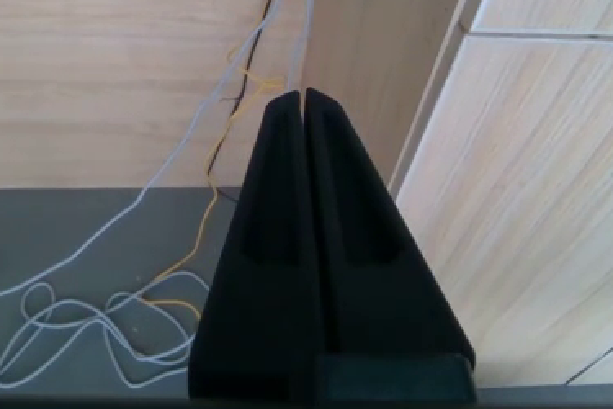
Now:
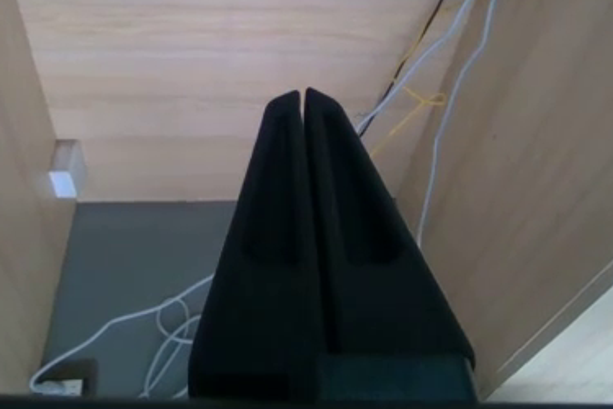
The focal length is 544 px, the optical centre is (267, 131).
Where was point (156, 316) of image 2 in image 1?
[20, 300]
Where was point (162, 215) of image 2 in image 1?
[45, 202]
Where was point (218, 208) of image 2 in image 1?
[99, 194]
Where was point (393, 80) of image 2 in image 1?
[251, 66]
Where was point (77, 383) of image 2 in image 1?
out of view
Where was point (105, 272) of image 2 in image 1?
out of view
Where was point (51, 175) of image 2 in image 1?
out of view
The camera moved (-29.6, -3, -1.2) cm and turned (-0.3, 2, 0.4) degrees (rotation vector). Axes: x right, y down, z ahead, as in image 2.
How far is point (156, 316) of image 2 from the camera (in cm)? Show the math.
Same point in image 1: (20, 300)
Lens distortion: small
With the camera's turn undone = (20, 300) rotated by (0.3, -2, -0.4) degrees = (-2, 301)
Parallax in x = -2 − 156 = -158 px
Pixels from centre = -2 − 267 = -269 px
Depth = (focal length × move right − pixels from centre × move ahead) / parallax = (544 × (-29.6) − (-269) × (-1.2)) / (-158) = (-16102.4 − 322.8) / (-158) = -16425.2 / (-158) = 104.0 cm
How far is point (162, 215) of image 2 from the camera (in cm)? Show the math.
Same point in image 1: (45, 202)
Lens distortion: small
With the camera's turn undone = (45, 202) rotated by (0.3, -2, -0.4) degrees = (23, 202)
Parallax in x = 23 − 162 = -139 px
Pixels from centre = 23 − 267 = -244 px
Depth = (focal length × move right − pixels from centre × move ahead) / parallax = (544 × (-29.6) − (-244) × (-1.2)) / (-139) = (-16102.4 − 292.8) / (-139) = -16395.2 / (-139) = 118.0 cm
